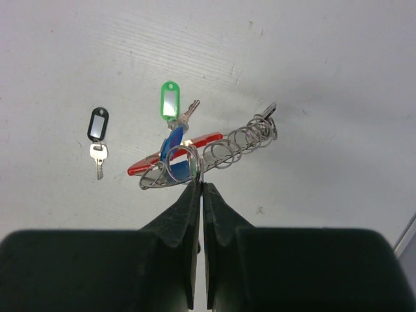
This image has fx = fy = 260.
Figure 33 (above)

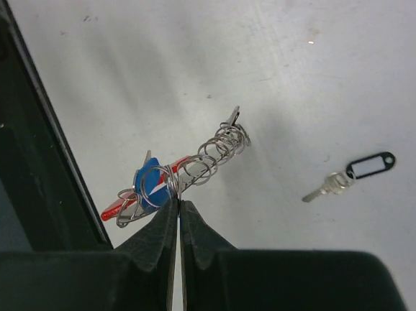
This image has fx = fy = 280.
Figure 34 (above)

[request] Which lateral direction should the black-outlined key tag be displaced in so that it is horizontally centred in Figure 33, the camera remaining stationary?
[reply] right
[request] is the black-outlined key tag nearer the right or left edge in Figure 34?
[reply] right
